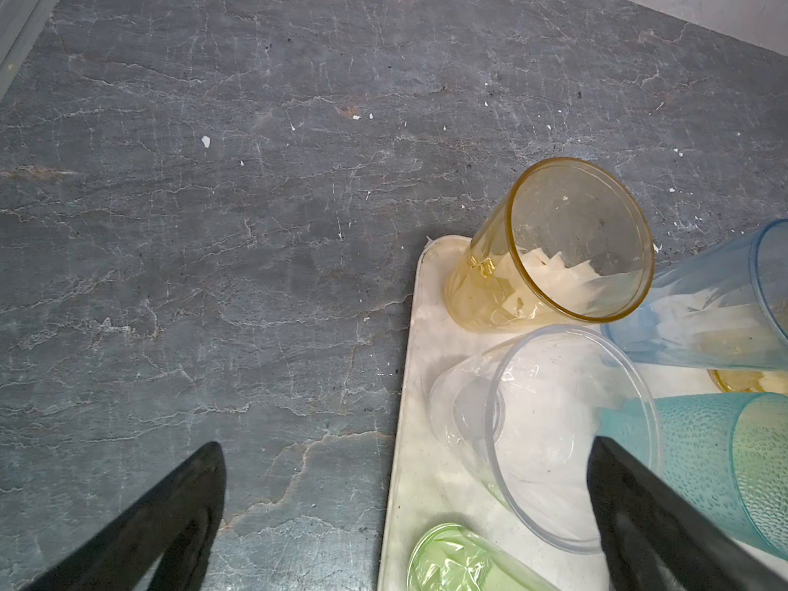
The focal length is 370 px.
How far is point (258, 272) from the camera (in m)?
0.29
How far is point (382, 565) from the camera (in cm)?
24.3
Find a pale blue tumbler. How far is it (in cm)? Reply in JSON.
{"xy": [763, 304], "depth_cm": 19.8}
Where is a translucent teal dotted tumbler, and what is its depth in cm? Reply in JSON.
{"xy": [752, 462], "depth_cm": 19.9}
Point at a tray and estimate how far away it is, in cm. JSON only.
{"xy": [435, 492], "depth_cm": 26.4}
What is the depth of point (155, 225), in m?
0.28
